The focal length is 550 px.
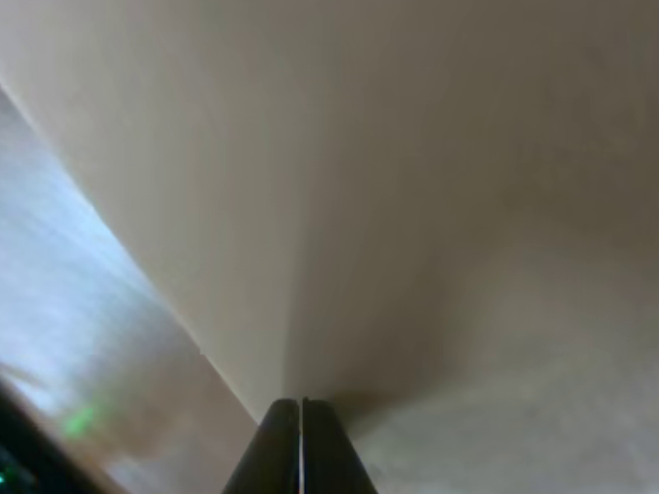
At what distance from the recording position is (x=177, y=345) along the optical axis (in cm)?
30.3

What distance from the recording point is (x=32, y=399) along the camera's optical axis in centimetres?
41.1

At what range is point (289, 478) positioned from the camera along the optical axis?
0.070 metres

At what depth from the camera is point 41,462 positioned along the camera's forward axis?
1.394ft

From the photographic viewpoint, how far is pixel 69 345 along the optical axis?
35.8 cm

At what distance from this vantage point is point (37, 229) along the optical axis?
330 mm

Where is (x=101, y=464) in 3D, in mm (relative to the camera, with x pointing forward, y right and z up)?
(394, -166, -158)

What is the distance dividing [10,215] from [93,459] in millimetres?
188

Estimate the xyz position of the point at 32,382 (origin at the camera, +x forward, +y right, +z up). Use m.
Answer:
(0.402, -0.224, -0.102)

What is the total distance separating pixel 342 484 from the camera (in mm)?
65

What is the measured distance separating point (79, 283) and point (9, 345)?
0.410ft

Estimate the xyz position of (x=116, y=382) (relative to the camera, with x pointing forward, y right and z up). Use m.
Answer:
(0.346, -0.137, -0.087)

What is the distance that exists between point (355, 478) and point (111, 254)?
0.883ft

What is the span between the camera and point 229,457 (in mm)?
317

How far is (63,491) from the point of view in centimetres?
41.8

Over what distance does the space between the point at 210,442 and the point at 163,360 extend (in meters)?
0.056
